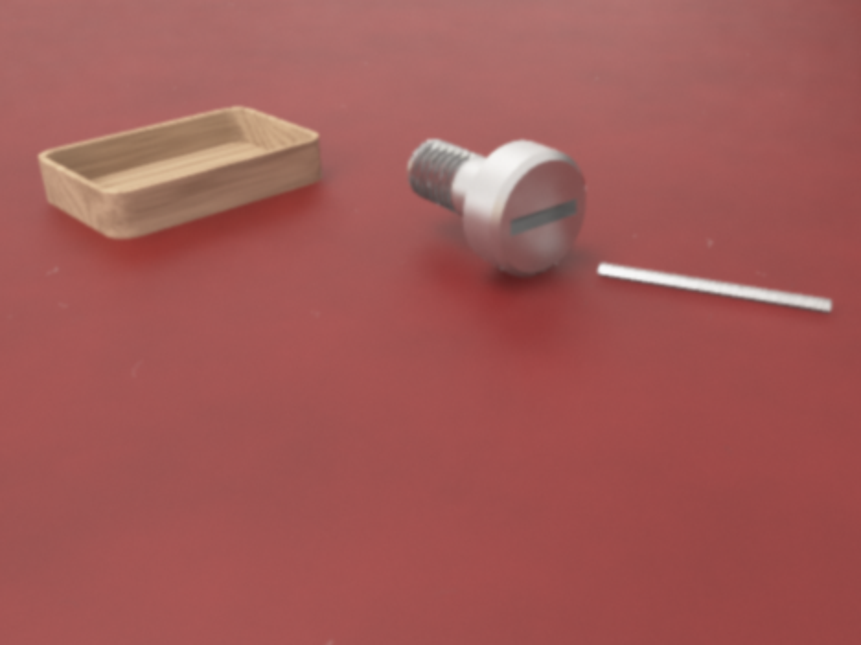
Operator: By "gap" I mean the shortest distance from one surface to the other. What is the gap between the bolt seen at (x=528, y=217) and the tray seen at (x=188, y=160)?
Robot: ~5.8 centimetres
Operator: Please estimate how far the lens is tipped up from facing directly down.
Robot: ~62°
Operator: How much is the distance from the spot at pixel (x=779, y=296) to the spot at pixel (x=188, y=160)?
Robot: ~22.9 centimetres
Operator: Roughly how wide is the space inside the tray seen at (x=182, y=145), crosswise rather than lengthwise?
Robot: ~5.3 centimetres
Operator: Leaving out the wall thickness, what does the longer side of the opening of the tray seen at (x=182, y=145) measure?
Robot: ~7.9 centimetres
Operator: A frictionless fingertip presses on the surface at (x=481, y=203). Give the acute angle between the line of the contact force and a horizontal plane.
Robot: ~21°
